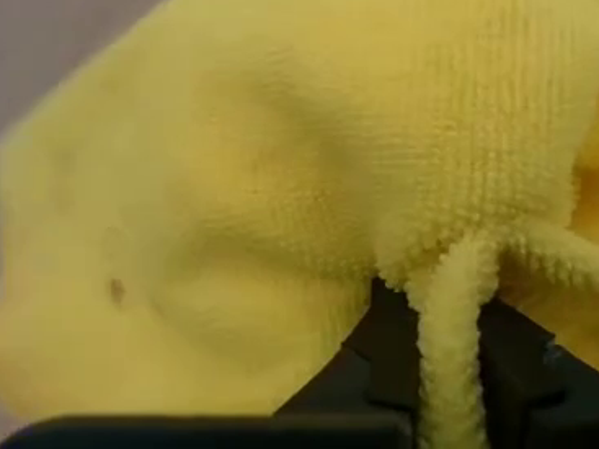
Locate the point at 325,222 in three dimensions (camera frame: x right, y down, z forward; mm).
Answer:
(5, 0, 98)

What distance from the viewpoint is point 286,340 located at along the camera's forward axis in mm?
105

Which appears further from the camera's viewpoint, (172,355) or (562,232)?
(172,355)

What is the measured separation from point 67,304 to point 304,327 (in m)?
0.062

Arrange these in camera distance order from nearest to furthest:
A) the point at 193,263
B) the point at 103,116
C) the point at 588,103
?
1. the point at 588,103
2. the point at 193,263
3. the point at 103,116

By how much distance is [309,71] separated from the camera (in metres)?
0.094

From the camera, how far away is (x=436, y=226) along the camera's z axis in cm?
8.6

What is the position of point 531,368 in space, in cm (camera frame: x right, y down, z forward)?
(2.9, 1.8, 6.3)

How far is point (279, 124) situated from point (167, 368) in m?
0.059

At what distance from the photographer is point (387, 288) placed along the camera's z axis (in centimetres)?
9.3

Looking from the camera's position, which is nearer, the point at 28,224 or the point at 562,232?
the point at 562,232

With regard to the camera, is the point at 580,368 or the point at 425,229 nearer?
the point at 580,368

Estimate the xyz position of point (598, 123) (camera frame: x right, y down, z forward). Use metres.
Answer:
(0.054, -0.019, 0.089)

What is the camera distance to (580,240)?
0.279ft

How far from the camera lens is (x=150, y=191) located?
118mm

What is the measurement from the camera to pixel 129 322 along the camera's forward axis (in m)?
0.126

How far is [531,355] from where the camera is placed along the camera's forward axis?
0.066 m

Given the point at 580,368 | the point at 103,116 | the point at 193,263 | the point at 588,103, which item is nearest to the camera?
the point at 580,368

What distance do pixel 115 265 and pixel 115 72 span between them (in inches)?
1.85

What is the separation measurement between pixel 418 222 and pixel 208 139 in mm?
46

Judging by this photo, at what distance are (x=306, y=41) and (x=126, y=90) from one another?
0.056 metres

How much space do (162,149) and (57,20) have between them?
0.094 meters

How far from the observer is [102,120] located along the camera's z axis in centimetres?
13.7
